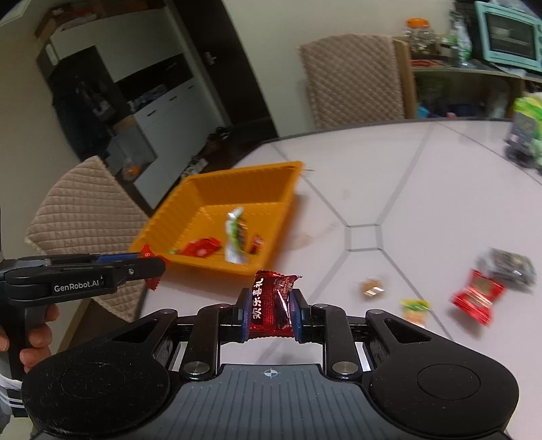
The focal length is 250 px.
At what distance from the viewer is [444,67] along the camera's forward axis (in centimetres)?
64.6

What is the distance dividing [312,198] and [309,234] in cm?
8.5

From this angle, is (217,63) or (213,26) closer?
(213,26)

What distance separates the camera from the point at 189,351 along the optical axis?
6.4cm

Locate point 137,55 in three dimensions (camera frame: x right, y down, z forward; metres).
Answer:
(-1.305, -1.754, 1.766)

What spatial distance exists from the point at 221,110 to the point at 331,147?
294.4 centimetres

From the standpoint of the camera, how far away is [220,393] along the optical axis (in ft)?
0.159

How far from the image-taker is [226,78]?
268.7 centimetres

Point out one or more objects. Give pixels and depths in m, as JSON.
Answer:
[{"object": "dark red candy packet", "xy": [271, 301], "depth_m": 0.133}]

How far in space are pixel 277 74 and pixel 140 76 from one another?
1.647 metres

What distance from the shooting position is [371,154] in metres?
0.470

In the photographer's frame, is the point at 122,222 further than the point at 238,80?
No

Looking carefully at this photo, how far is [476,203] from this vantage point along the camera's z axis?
0.975 ft

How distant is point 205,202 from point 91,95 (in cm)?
211.8

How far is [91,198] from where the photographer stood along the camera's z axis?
0.783m

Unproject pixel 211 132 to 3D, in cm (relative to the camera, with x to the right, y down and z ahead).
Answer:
(-73.7, -126.8, 294.3)

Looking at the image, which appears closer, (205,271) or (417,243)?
(417,243)

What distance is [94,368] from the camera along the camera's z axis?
0.155ft
